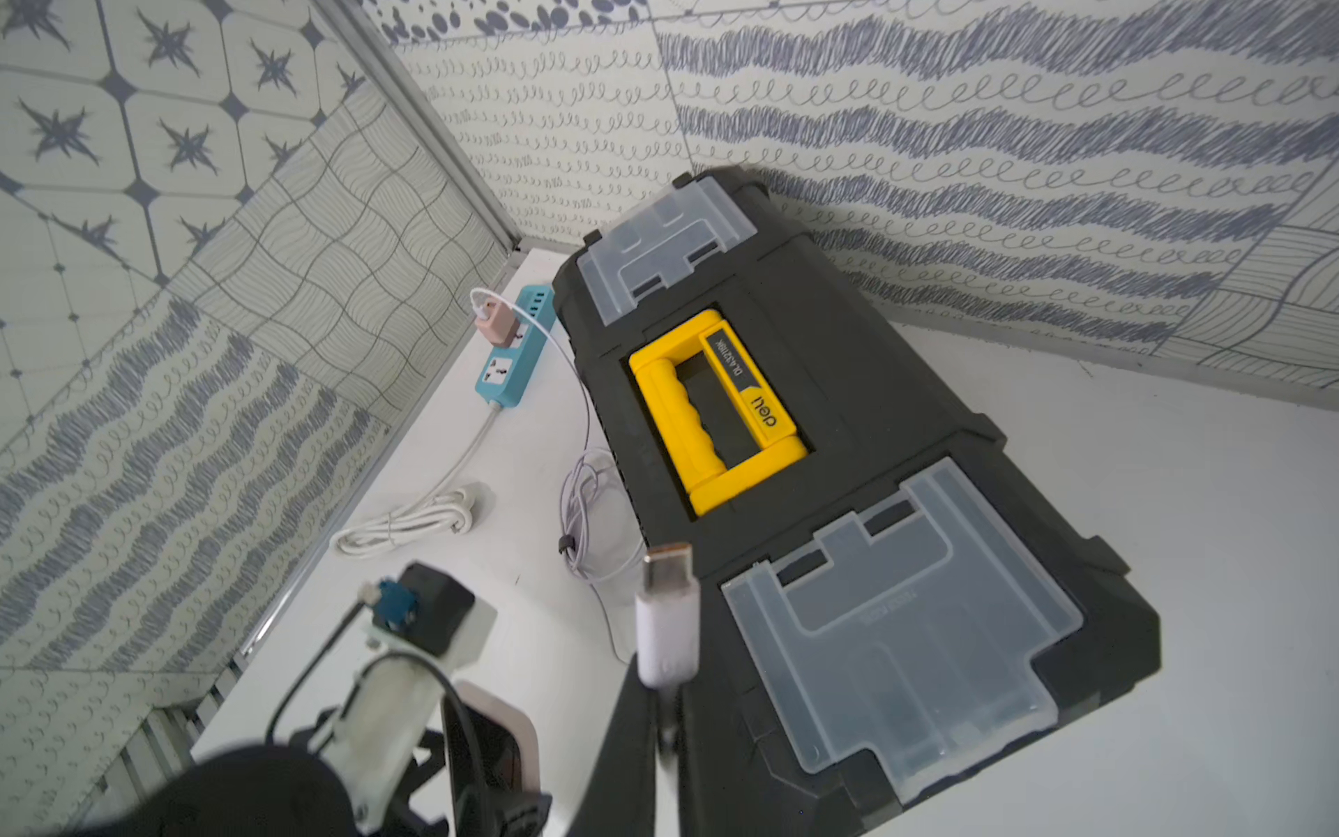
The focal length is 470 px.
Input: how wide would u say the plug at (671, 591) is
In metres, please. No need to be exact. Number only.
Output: 0.01
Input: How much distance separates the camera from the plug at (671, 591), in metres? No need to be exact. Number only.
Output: 0.08
